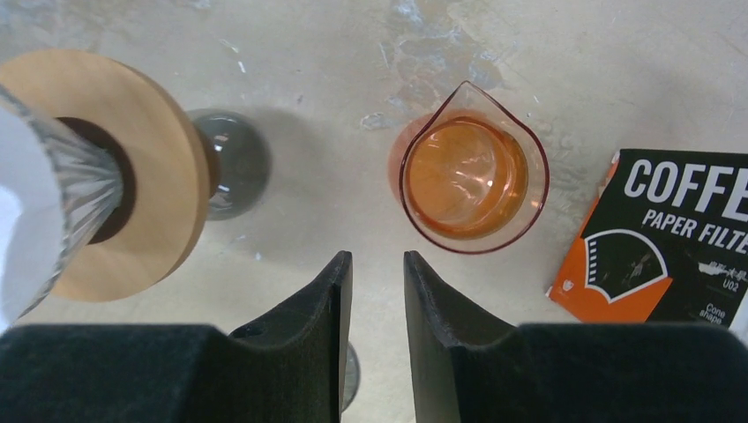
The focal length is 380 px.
Q: Operator check: the thin white paper coffee filter left or right of TCP?
(1) left
(2) right
A: (1) left
Q: Is the orange-black filter box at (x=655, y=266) on the gripper's right or left side?
(1) right
(2) left
A: (1) right
Q: how far forward must the claw go to be level with the orange-black filter box
(1) 0.041 metres
(2) 0.019 metres
A: (1) 0.041 metres
